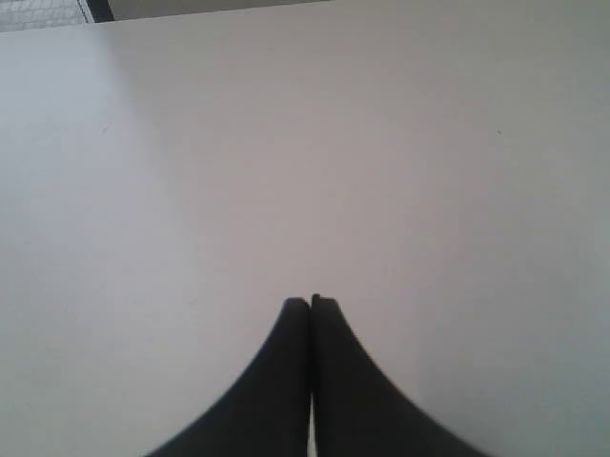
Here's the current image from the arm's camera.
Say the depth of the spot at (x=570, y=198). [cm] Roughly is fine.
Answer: The spot at (x=570, y=198) sits about 32 cm away.
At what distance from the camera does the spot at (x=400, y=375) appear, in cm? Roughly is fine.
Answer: About 24 cm.
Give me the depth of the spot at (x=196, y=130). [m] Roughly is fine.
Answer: 0.44 m or so.
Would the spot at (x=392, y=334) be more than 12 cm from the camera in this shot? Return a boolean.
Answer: true
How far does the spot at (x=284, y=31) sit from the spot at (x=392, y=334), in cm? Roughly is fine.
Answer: They're about 45 cm apart.
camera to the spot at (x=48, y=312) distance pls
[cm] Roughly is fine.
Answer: I'd estimate 29 cm.
